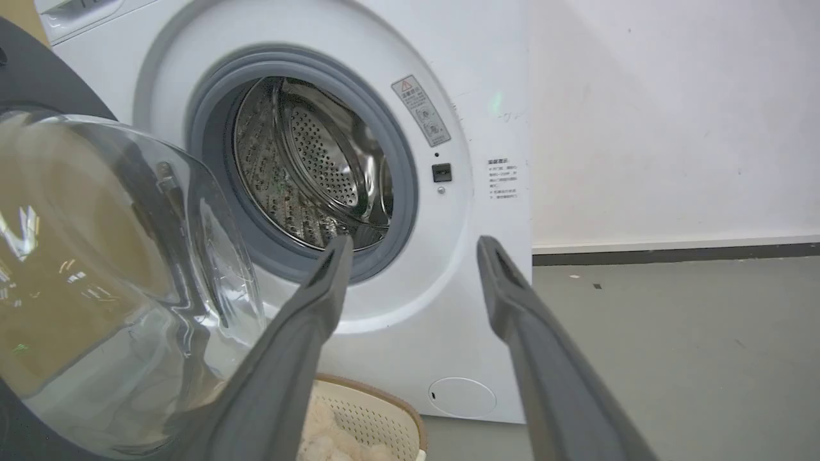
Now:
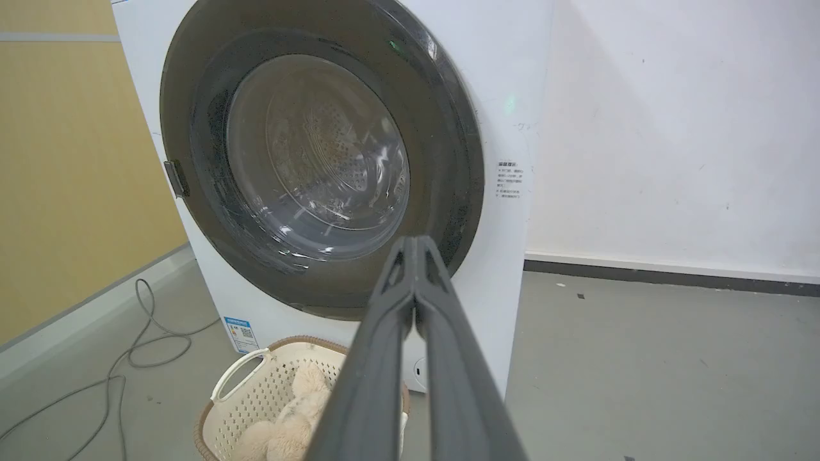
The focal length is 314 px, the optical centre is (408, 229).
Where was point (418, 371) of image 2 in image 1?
[433, 394]
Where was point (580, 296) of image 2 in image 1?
[597, 286]
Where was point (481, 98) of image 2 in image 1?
[462, 93]
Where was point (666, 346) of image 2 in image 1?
[695, 328]
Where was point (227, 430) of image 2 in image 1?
out of view
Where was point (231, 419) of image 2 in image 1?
out of view
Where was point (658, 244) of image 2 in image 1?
[671, 221]
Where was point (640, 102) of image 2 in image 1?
[634, 76]
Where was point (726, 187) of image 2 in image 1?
[736, 154]
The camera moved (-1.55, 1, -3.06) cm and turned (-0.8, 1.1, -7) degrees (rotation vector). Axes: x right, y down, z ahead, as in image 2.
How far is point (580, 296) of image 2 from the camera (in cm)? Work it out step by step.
Match in image 1: (597, 286)
Lens distortion: small
With the camera's turn undone = (597, 286) rotated by (0.8, -1.1, 7) degrees = (580, 303)
Parallax in y = 303 − 296 = 7 px, too small to triangulate
Depth by eye ≈ 88.9 cm
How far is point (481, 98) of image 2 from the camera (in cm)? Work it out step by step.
Match in image 1: (462, 93)
Lens distortion: small
With the camera's turn undone = (462, 93) rotated by (0.8, -1.1, 7) degrees = (473, 96)
Parallax in x = 473 − 481 = -8 px, too small to triangulate
Depth by eye ≈ 35.7 cm
